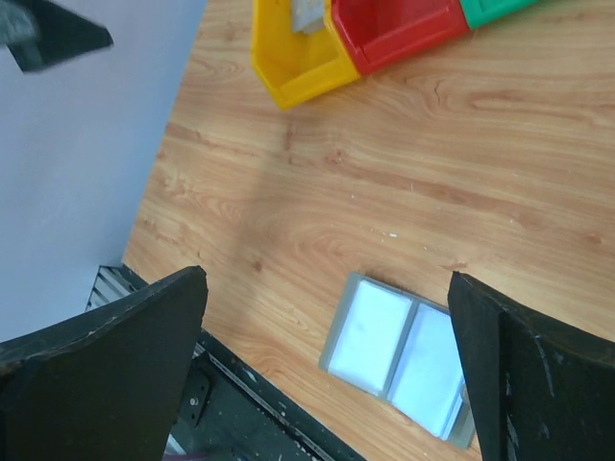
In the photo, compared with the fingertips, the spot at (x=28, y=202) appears higher.
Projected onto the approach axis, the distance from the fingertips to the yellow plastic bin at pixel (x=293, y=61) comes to 16.6 inches.
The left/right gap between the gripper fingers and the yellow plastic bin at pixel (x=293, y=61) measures 2.3 inches left.
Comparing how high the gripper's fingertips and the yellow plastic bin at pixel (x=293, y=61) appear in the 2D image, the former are lower.
